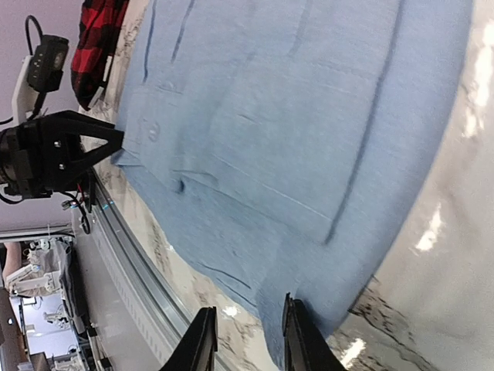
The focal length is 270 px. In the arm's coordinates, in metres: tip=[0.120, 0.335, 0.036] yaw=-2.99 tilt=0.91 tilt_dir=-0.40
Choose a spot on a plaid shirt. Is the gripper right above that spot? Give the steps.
Plaid shirt: at (102, 19)
Going straight down, the gripper lands at: (279, 300)
Error right in the image ≈ -0.291 m
Error up in the image ≈ 0.285 m
Image right, in the arm's axes = (cos(yaw), sin(yaw)) = (cos(-2.99), sin(-2.99)) = (-0.989, -0.151)
Image up, in the arm's axes = (-sin(yaw), cos(yaw)) = (0.151, -0.989)
Move = error right × image right + error up × image up = -0.291 × (-0.989, -0.151) + 0.285 × (0.151, -0.989) = (0.331, -0.238) m
Goal = tip + move = (0.120, 0.335) + (0.331, -0.238) = (0.451, 0.097) m
Length of the move = √(0.331² + (-0.238)²) = 0.408 m
Lined up (within 0.02 m)? 0.408 ≥ 0.02, so no
